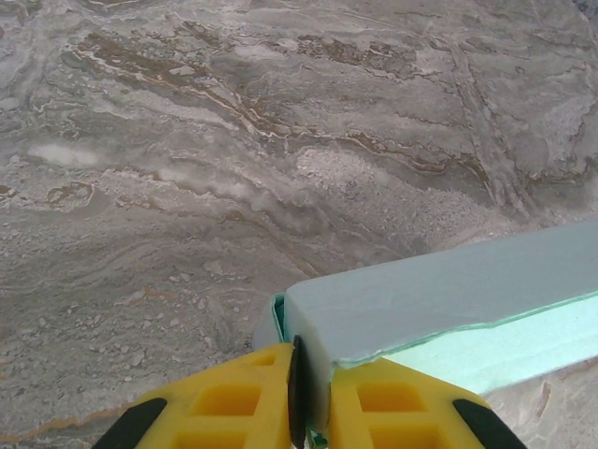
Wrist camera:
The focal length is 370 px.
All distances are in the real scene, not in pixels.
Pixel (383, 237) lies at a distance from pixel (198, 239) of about 119 mm.
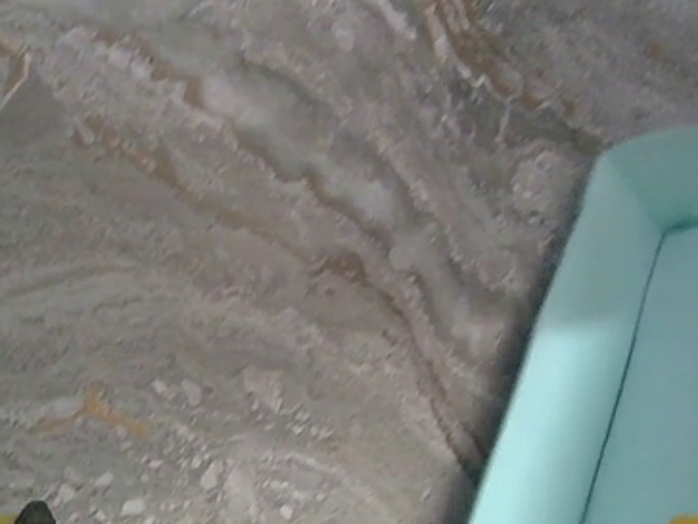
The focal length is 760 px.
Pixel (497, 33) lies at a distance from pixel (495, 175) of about 42 mm.
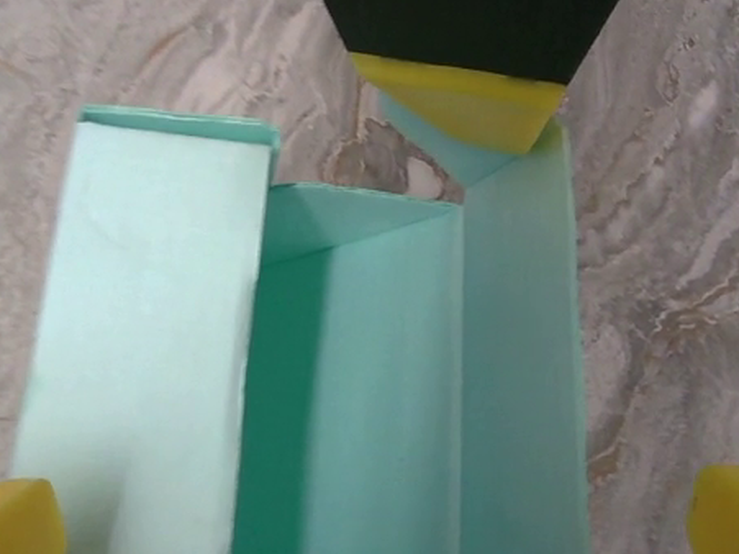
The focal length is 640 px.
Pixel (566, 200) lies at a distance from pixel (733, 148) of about 284 mm.
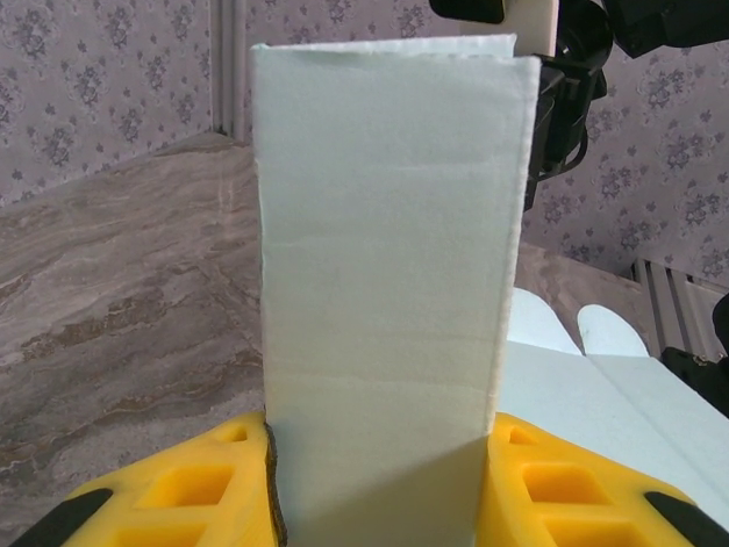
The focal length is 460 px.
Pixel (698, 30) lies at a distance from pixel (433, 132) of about 278 mm.
